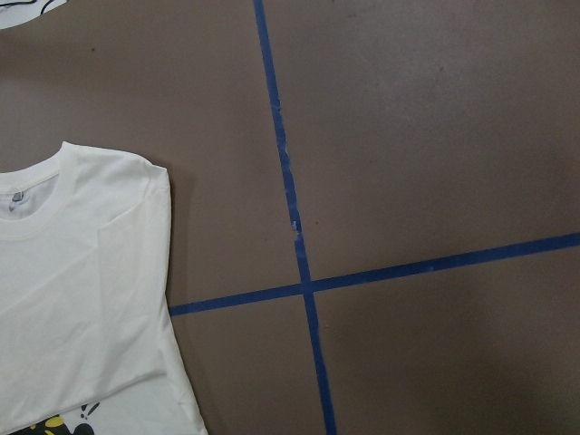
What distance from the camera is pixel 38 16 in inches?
21.21

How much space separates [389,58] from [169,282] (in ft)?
1.02

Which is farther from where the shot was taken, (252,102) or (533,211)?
(252,102)

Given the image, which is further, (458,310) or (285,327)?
(285,327)

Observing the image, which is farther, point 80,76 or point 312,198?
point 80,76

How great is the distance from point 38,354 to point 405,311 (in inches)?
16.54

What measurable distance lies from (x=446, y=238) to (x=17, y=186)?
1.662ft

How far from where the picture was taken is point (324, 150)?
397 millimetres

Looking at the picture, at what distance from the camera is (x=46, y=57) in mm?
528

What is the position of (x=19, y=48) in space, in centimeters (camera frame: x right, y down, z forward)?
(-35.6, -22.0, 54.6)

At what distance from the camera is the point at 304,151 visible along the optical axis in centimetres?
40.4

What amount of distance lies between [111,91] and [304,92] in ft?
0.79

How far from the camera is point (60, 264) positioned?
1.601 ft

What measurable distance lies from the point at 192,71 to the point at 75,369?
35.4 cm

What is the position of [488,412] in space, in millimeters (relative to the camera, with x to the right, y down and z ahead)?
(158, 157, 334)

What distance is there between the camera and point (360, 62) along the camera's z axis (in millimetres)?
393

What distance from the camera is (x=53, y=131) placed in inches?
20.24

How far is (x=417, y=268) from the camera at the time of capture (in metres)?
0.36

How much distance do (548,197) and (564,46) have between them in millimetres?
123

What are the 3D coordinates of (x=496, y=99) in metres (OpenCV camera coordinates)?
(0.172, -0.098, 0.351)

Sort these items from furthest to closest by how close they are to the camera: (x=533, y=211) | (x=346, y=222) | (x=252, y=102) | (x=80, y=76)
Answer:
1. (x=80, y=76)
2. (x=252, y=102)
3. (x=346, y=222)
4. (x=533, y=211)

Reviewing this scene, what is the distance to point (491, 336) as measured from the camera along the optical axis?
338mm

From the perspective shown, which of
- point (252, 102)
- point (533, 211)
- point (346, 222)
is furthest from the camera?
point (252, 102)
